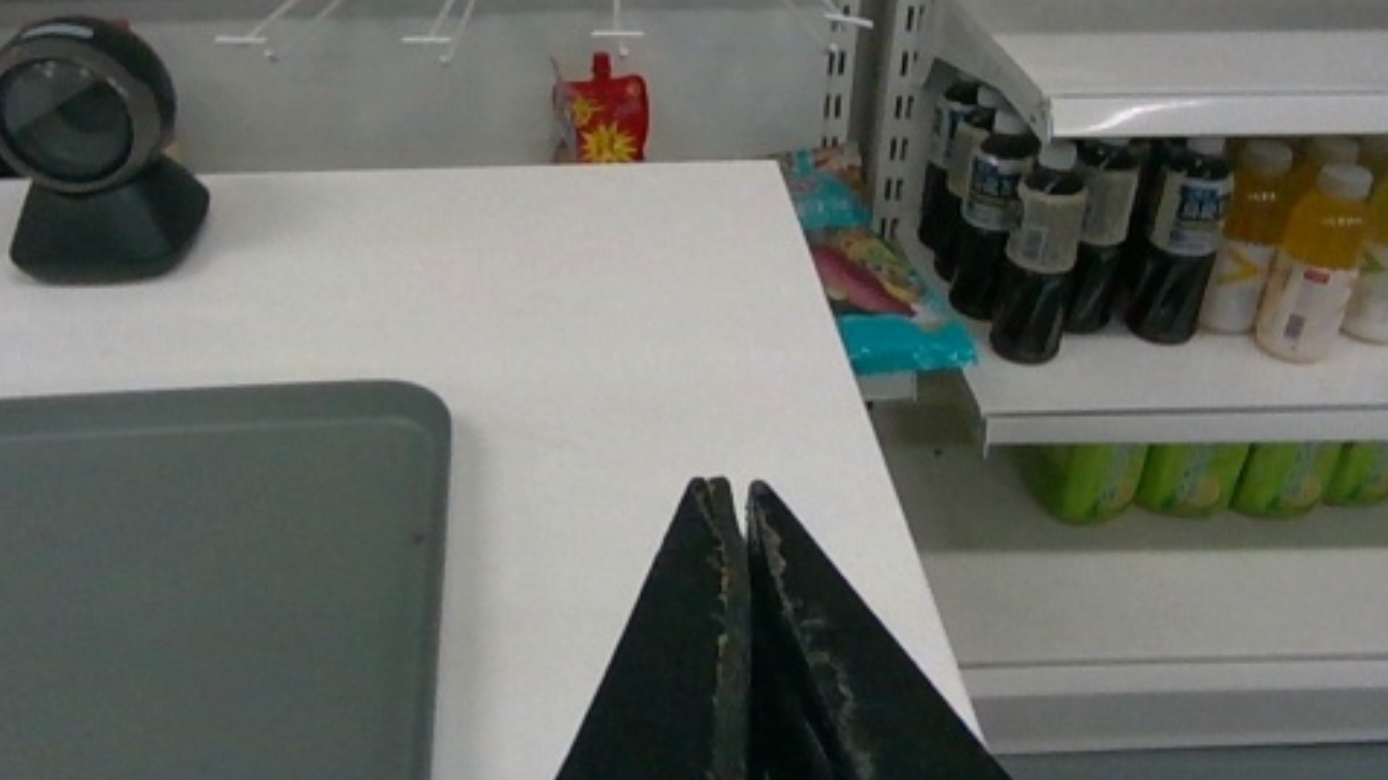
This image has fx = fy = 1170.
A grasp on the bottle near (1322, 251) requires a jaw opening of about 6.9cm.
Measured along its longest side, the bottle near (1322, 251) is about 18.7cm.
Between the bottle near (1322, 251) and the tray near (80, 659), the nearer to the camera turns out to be the tray.
